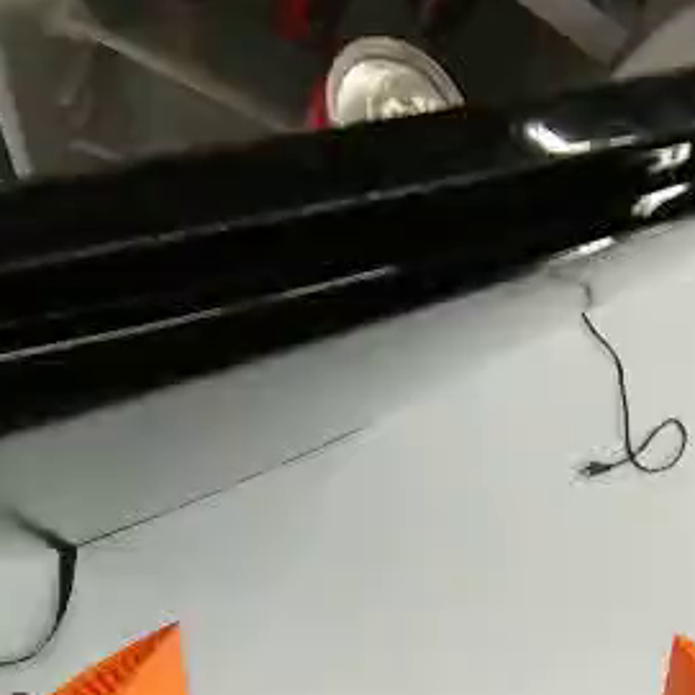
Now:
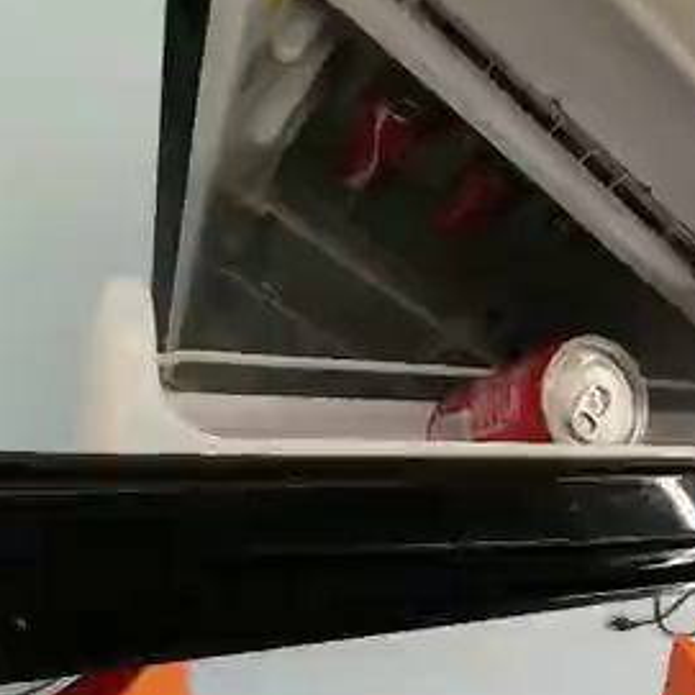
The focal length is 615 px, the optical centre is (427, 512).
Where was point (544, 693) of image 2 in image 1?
[529, 551]
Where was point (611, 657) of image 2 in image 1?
[590, 505]
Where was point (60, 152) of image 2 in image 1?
out of view
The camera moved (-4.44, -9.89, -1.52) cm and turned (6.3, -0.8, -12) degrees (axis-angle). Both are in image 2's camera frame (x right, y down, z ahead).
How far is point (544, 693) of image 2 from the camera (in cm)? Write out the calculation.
In image 1: (529, 551)
Lens distortion: small
Corrected for the turn = (529, 551) rotated by (-6.3, 0.8, 12) degrees = (522, 641)
Disparity in y = 641 - 693 = -52 px
Pixels from centre = 641 - 512 = 129 px
Depth = (focal length * move down - pixels from centre * move ahead) / disparity = (615 * (-9.89) - 129 * (-1.52)) / (-52) = (-6082.35 - (-196.08)) / (-52) = -5886.27 / (-52) = 113.2 cm
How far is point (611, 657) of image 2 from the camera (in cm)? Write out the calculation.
In image 1: (590, 505)
Lens distortion: small
Corrected for the turn = (590, 505) rotated by (-6.3, 0.8, 12) degrees = (591, 608)
Disparity in y = 608 - 657 = -49 px
Pixels from centre = 608 - 512 = 96 px
Depth = (focal length * move down - pixels from centre * move ahead) / disparity = (615 * (-9.89) - 96 * (-1.52)) / (-49) = (-6082.35 - (-145.92)) / (-49) = -5936.43 / (-49) = 121.2 cm
